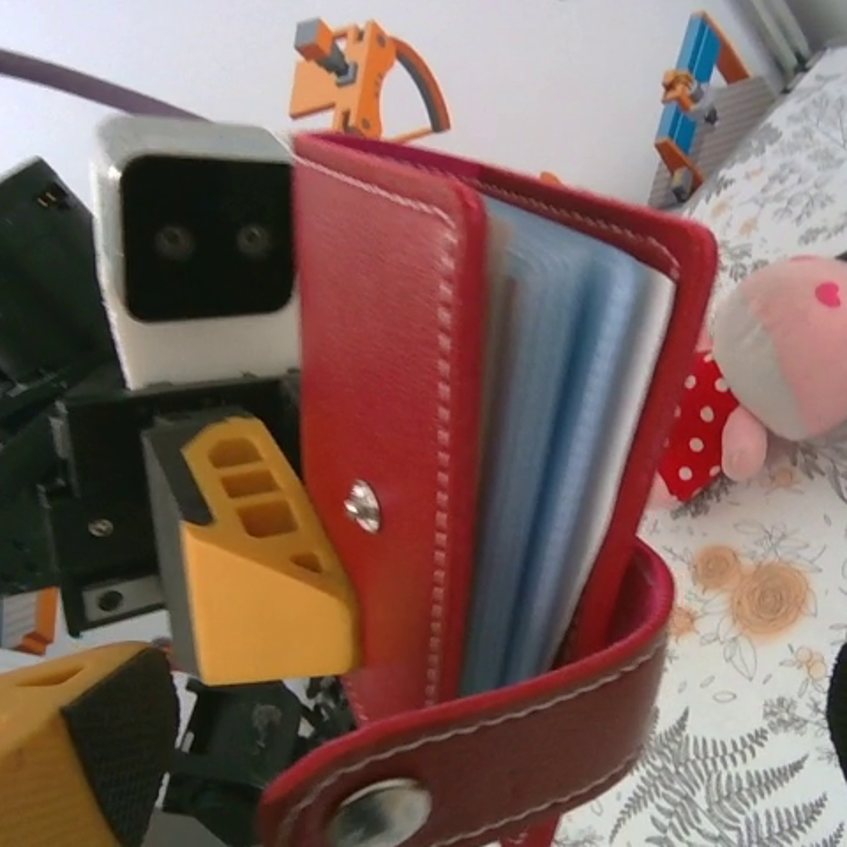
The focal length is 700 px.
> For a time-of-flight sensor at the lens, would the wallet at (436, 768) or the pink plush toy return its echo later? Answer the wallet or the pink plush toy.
the pink plush toy
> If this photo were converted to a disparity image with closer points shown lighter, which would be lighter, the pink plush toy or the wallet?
the wallet
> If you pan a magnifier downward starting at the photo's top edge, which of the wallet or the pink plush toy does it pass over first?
the pink plush toy
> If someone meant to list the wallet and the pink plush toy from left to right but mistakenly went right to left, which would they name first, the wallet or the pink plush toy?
the pink plush toy
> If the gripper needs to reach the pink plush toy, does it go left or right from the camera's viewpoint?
right
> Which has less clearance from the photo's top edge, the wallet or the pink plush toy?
the pink plush toy
